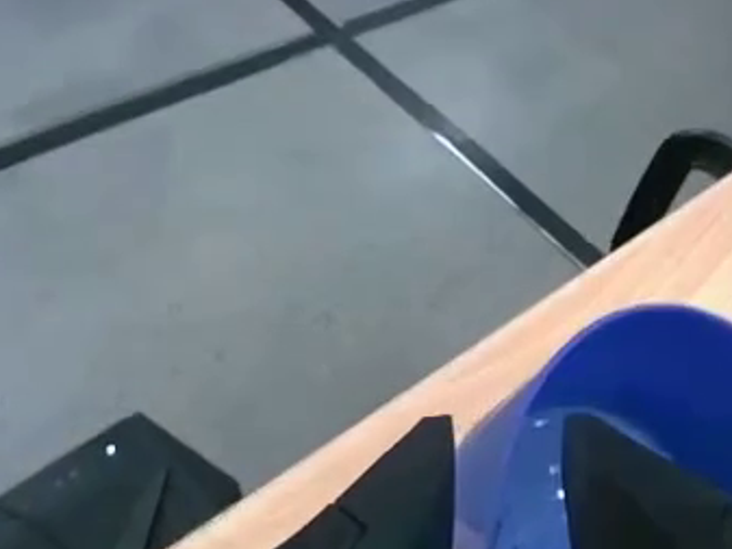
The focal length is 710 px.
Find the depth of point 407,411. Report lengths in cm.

24.2

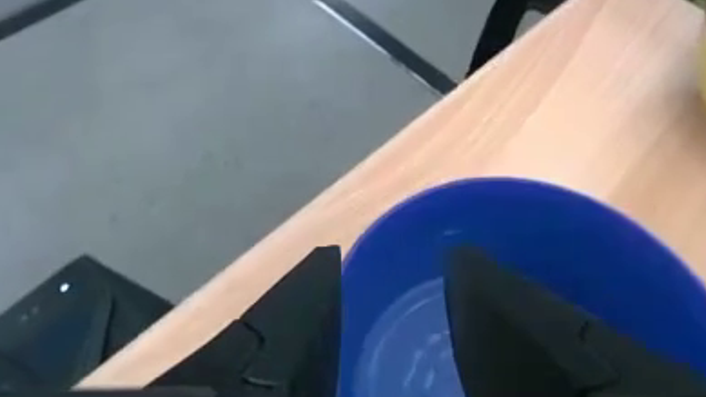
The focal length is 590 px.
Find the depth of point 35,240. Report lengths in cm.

131.9

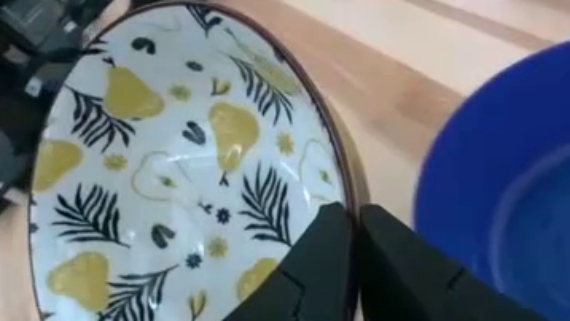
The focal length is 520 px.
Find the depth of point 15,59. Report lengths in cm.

45.2

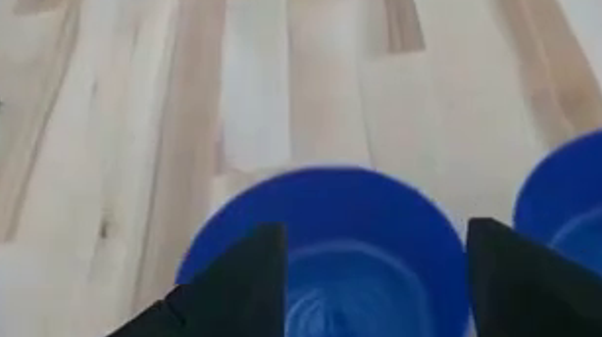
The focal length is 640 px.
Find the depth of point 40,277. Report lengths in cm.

34.1

